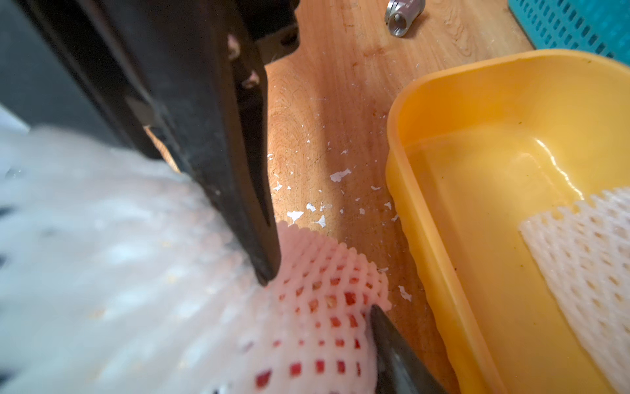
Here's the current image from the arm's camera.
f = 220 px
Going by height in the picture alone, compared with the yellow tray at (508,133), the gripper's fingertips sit lower.
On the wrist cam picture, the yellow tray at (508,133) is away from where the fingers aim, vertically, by 0.043m up.
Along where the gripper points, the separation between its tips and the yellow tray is 0.139m.
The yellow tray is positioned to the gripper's right.
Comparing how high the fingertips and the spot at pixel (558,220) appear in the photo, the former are lower.
